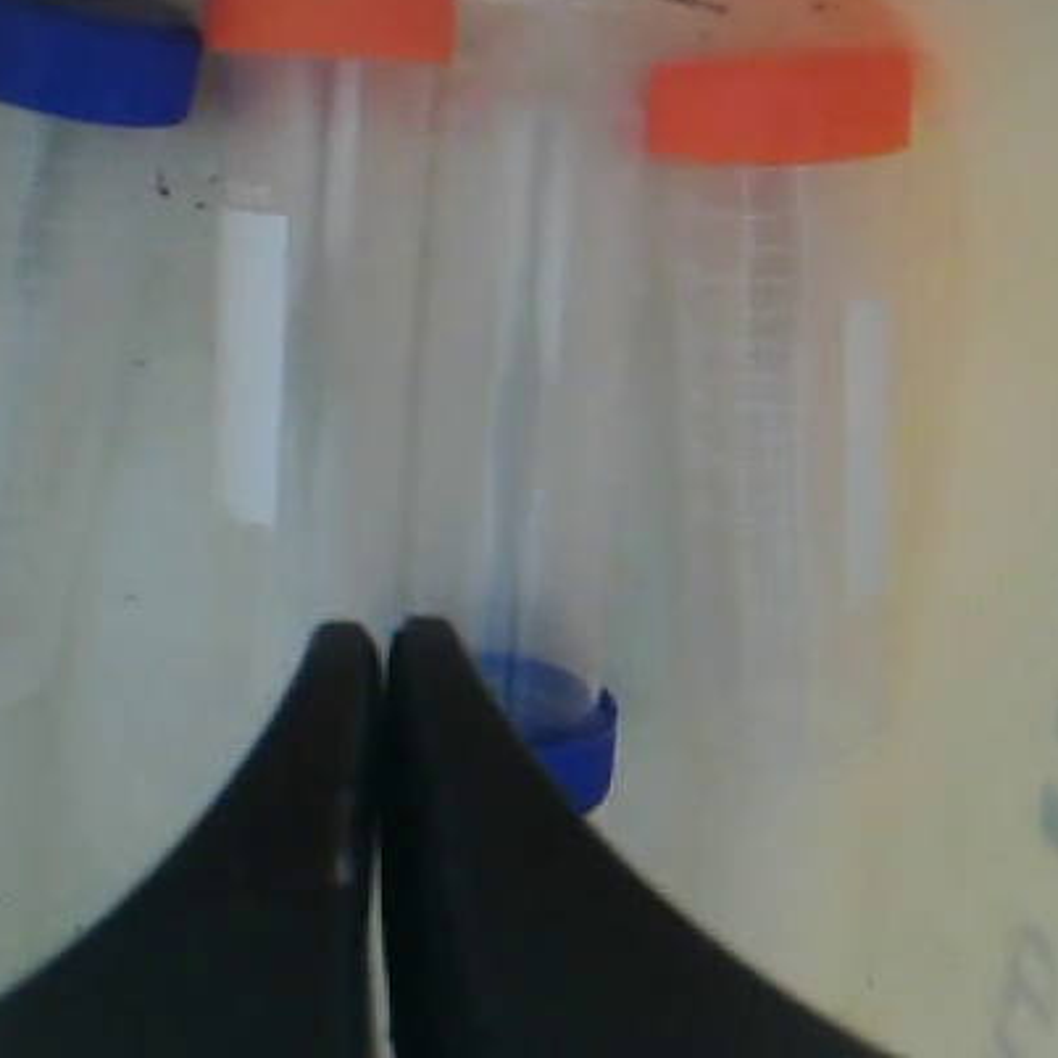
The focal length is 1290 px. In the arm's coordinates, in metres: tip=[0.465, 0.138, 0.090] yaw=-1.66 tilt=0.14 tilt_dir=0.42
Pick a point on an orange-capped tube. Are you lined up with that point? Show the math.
Orange-capped tube: at (325, 190)
Spot straight below the gripper: (418, 449)
Error right in the image ≈ -0.016 m
Error up in the image ≈ 0.040 m
Image right, in the arm's axes = (cos(yaw), sin(yaw)) = (cos(-1.66), sin(-1.66)) = (-0.089, -0.996)
Image up, in the arm's axes = (-sin(yaw), cos(yaw)) = (0.996, -0.089)
Move = error right · image right + error up · image up = -0.016 · (-0.089, -0.996) + 0.040 · (0.996, -0.089) = (0.041, 0.012) m
Target = tip + move = (0.465, 0.138) + (0.041, 0.012) = (0.506, 0.150) m
Length of the move = √(0.041² + 0.012²) = 0.043 m
Lined up (within 0.02 m)? 0.043 ≥ 0.02, so no
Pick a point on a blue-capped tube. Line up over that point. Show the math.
Blue-capped tube: at (59, 269)
Spot straight below the gripper: (418, 449)
Error right in the image ≈ -0.057 m
Error up in the image ≈ 0.027 m
Image right, in the arm's axes = (cos(yaw), sin(yaw)) = (cos(-1.66), sin(-1.66)) = (-0.089, -0.996)
Image up, in the arm's axes = (-sin(yaw), cos(yaw)) = (0.996, -0.089)
Move = error right · image right + error up · image up = -0.057 · (-0.089, -0.996) + 0.027 · (0.996, -0.089) = (0.032, 0.054) m
Target = tip + move = (0.465, 0.138) + (0.032, 0.054) = (0.497, 0.192) m
Length of the move = √(0.032² + 0.054²) = 0.063 m
Lined up before the move (within 0.02 m)? 0.063 ≥ 0.02, so no
